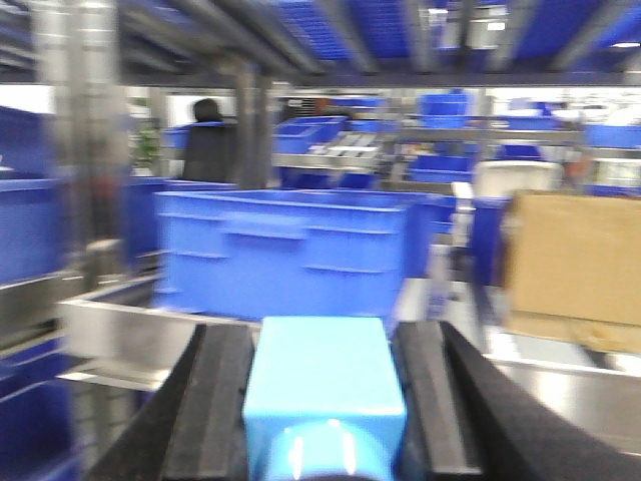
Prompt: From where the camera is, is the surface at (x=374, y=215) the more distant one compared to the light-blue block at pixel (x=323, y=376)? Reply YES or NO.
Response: YES

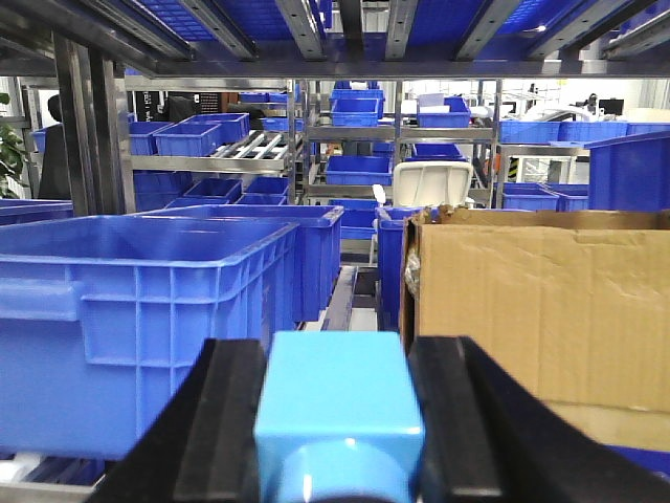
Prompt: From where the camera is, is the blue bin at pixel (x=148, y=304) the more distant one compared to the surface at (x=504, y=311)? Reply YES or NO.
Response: NO

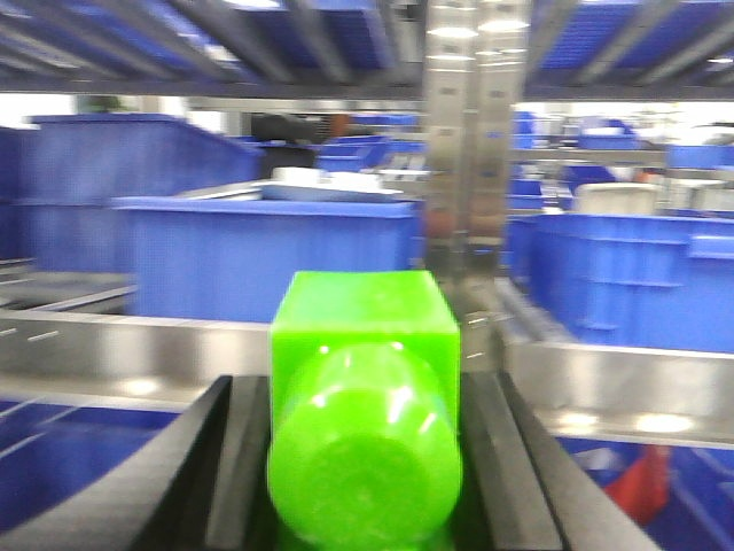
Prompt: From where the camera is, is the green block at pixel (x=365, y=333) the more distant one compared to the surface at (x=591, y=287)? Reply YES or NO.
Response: NO

